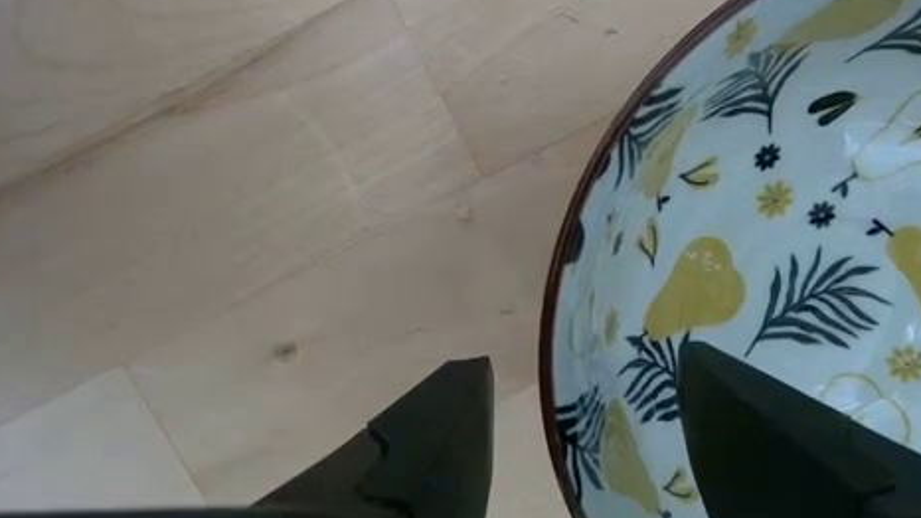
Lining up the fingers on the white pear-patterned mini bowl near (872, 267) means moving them 6.7cm right and 0.5cm up.
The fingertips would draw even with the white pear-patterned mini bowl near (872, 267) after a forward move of 3.3cm.
